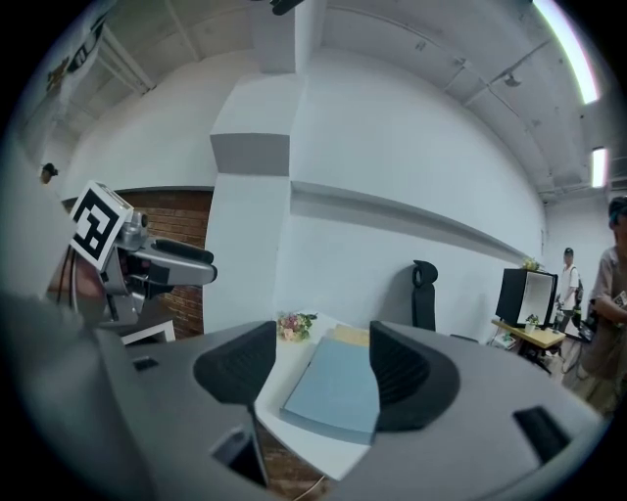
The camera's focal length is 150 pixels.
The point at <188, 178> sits 71 cm from the camera.
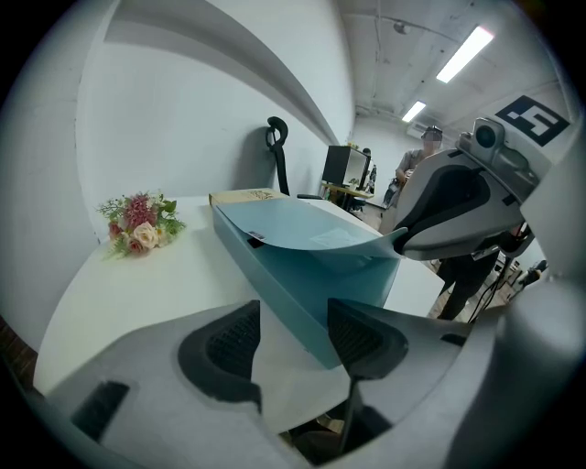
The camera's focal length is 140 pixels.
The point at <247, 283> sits 19 cm from the camera.
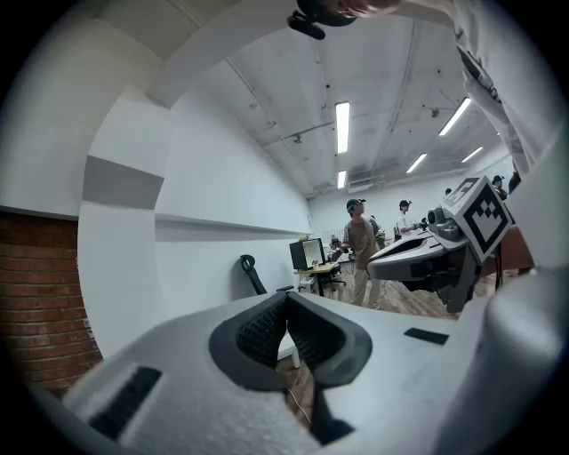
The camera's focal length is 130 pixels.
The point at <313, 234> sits 551 cm from the camera.
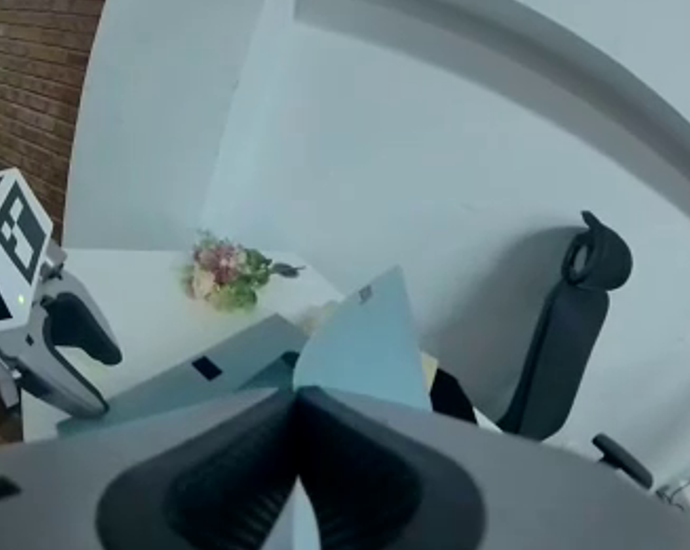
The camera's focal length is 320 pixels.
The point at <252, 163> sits 77 cm from the camera.
